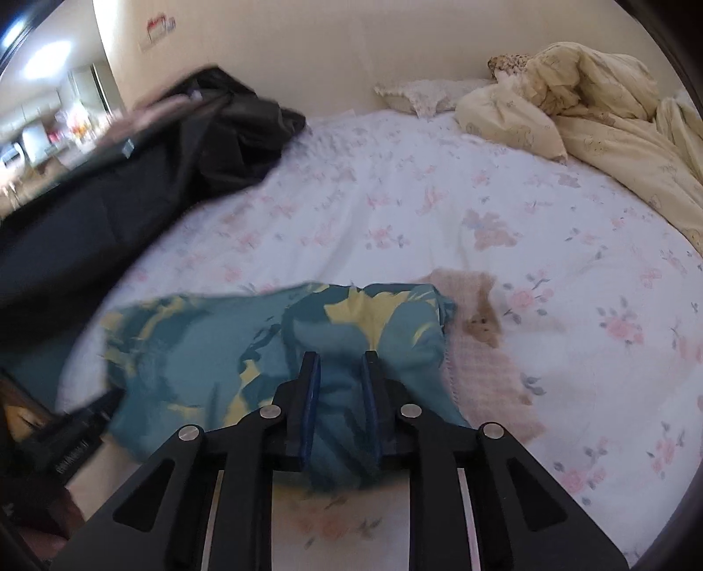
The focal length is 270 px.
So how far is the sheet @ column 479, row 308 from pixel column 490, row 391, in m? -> About 0.055 m, straight-line.
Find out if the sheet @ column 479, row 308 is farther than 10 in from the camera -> no
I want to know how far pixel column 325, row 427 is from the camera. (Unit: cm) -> I'd estimate 10.0 cm.
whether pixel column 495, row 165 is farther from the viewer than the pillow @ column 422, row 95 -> no
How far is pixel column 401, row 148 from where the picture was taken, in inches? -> It's roughly 19.5 in from the lens.
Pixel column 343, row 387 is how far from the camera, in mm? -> That's 110 mm.
